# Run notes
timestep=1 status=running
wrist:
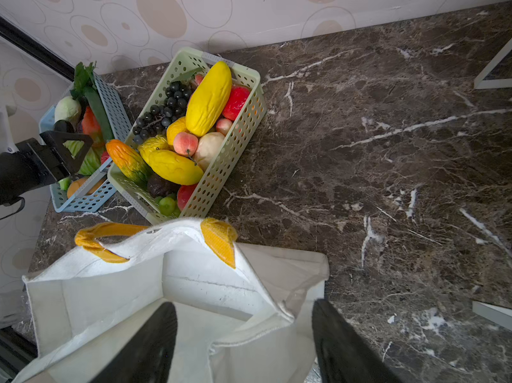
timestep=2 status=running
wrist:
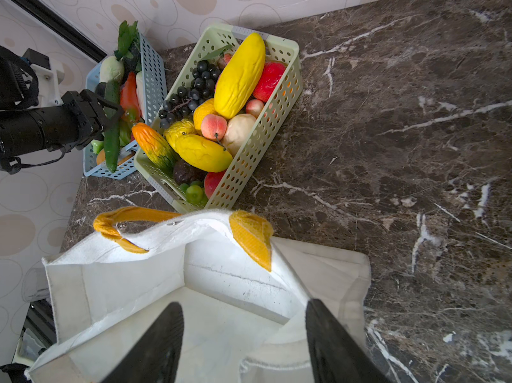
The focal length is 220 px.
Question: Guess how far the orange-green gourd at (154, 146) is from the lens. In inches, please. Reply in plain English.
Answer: About 15 inches from the camera.

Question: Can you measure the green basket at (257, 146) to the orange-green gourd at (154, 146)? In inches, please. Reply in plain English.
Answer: Looks like 7 inches.

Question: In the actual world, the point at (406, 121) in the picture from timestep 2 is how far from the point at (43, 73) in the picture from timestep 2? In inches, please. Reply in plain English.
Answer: They're about 22 inches apart.

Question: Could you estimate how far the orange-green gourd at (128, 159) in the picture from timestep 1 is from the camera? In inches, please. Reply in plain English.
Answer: Approximately 15 inches.

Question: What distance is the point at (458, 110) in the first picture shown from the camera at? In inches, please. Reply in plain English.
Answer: Depth: 13 inches.

